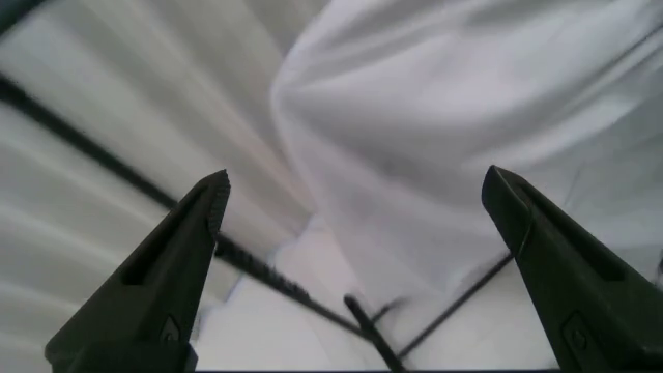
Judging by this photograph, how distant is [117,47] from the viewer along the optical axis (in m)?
0.84

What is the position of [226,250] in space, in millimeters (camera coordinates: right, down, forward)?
(-163, 102, 542)

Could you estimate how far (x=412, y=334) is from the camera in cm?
100.9

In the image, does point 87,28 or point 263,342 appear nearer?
point 87,28

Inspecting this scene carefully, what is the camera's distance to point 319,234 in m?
1.42

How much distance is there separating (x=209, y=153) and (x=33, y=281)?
629 millimetres

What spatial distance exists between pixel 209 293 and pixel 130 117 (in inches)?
31.16

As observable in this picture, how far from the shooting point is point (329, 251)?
4.389 feet

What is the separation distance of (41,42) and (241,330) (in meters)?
1.11

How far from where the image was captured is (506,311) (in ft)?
3.06

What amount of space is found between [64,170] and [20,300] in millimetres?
439

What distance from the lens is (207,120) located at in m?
1.06

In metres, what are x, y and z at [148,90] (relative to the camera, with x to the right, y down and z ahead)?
(-0.495, -0.268, 0.923)

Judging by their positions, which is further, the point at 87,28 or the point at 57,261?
the point at 57,261

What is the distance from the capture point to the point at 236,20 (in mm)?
923

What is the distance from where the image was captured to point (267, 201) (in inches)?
52.08

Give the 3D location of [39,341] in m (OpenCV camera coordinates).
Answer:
(-0.922, 0.496, 1.063)

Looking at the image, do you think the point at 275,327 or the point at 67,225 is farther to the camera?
the point at 275,327

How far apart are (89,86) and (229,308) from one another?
978mm

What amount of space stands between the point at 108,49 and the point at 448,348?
3.965 feet

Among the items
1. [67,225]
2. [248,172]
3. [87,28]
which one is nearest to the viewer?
[87,28]

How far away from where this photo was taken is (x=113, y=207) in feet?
3.37

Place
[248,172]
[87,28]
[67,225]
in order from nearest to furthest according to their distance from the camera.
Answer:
[87,28] < [67,225] < [248,172]
